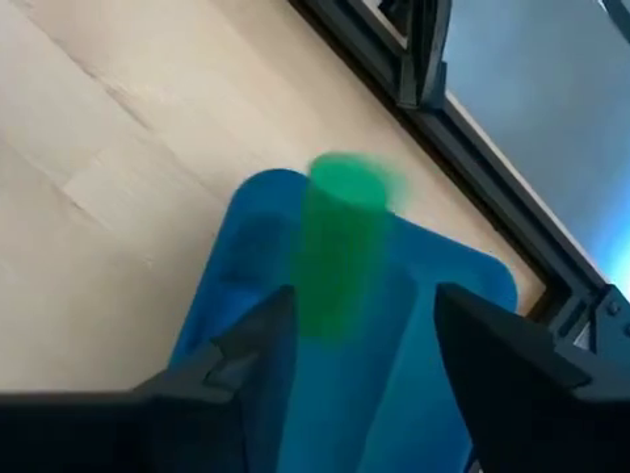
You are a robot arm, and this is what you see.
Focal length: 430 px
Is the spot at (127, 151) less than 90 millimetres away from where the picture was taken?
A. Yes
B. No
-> B
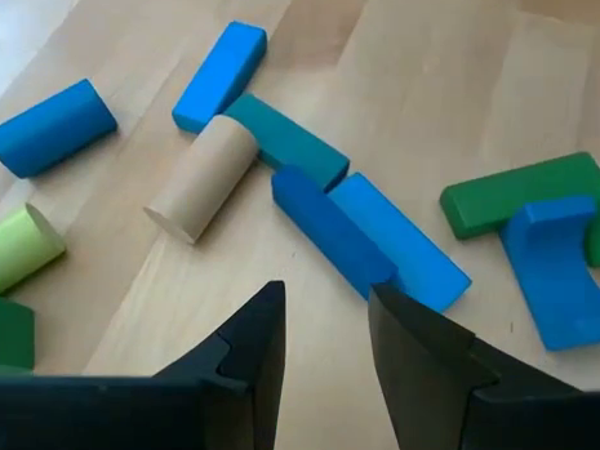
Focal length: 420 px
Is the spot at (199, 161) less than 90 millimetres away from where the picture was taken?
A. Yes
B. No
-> B
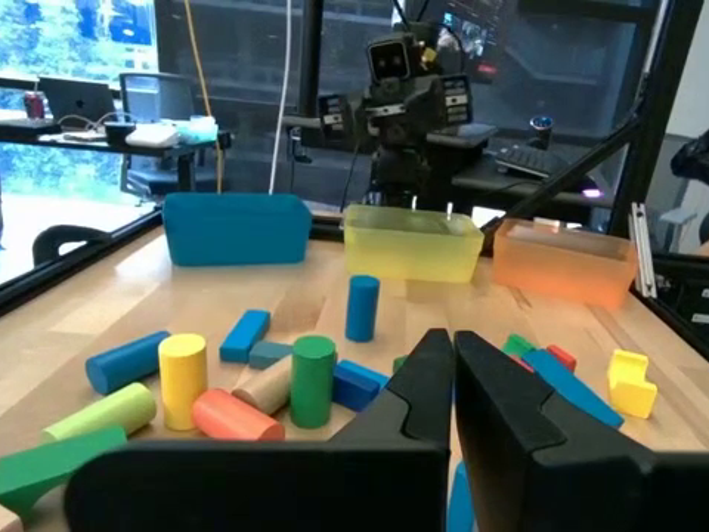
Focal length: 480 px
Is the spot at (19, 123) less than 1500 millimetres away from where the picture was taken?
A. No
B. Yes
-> A
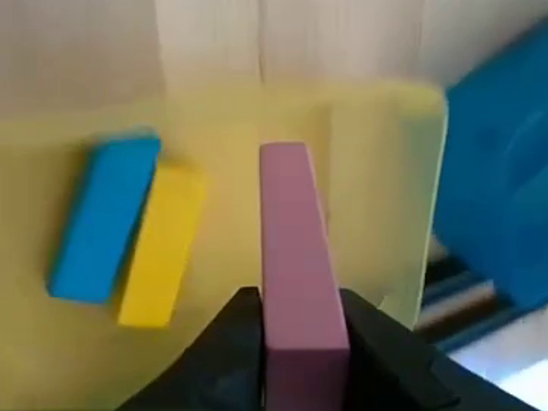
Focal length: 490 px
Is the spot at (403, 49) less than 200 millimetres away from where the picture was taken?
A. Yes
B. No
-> B
